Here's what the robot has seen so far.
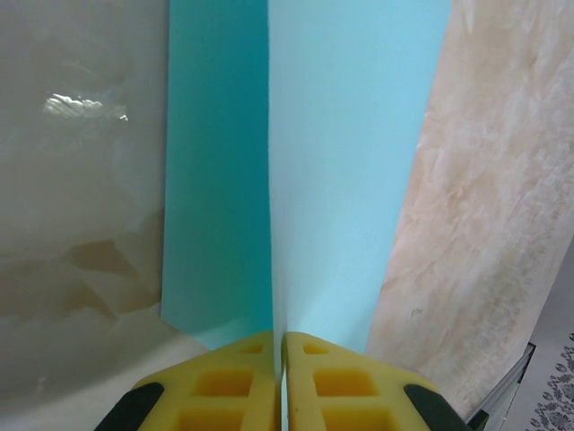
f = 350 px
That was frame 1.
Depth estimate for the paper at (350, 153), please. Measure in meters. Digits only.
0.118
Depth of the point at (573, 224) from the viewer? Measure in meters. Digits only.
0.451
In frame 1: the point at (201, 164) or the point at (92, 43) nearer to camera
point at (92, 43)
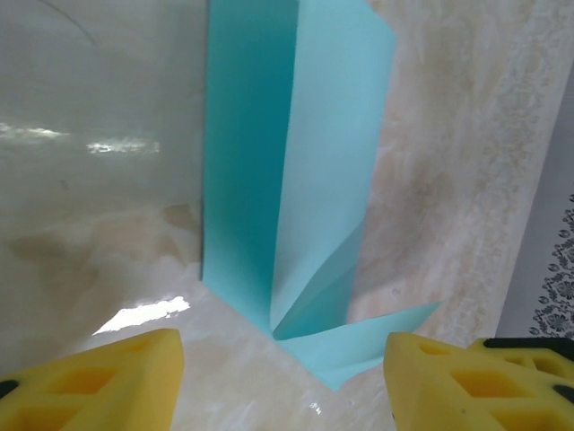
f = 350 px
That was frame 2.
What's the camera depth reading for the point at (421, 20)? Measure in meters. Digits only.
0.178
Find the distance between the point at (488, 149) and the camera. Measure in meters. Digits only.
0.310
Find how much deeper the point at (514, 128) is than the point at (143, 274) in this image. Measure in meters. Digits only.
0.252
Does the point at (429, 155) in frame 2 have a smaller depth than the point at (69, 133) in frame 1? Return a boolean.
False
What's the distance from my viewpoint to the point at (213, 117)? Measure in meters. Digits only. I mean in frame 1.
0.081
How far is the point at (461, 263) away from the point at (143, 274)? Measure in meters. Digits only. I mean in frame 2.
0.317
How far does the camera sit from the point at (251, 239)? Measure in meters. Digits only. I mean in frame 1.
0.102
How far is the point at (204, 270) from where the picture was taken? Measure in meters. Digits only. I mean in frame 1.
0.094
